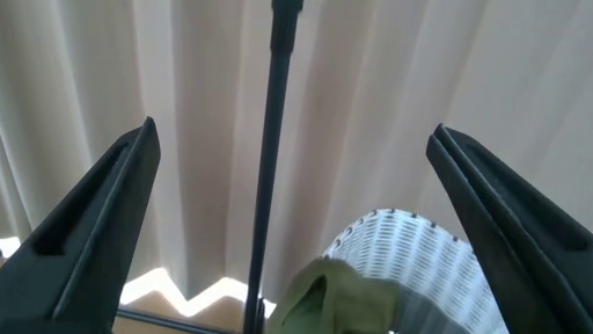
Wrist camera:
[request] Is the camera more than 30 cm away from point (112,27)?
a. No b. Yes
[reply] b
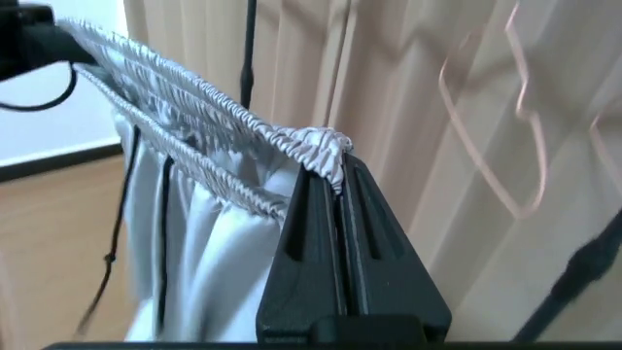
[request] Is the camera more than 100 cm away from point (488,92)?
a. Yes b. No
[reply] b
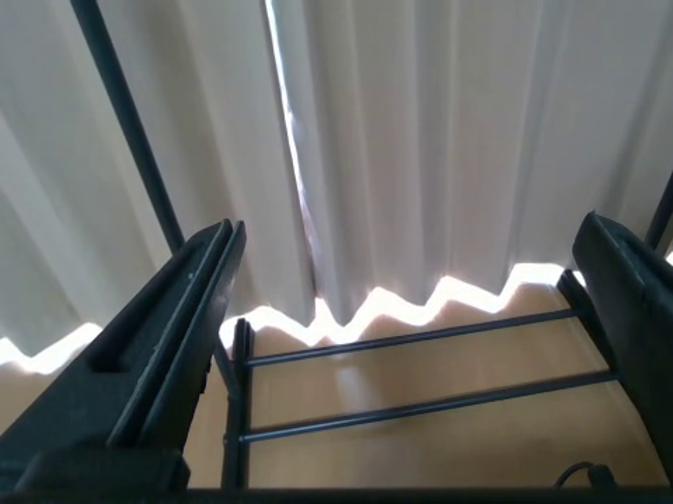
[request] Is the camera more than 60 cm away from point (233,153)?
a. No b. Yes
[reply] b
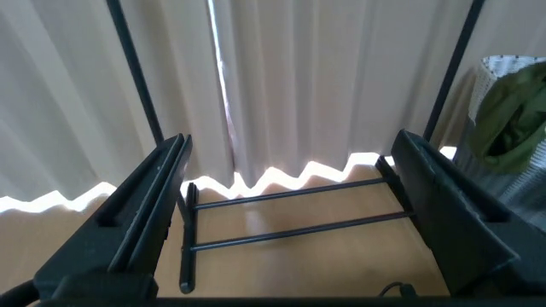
[request] Is the camera more than 40 cm away from point (457,37)?
a. Yes b. No
[reply] a
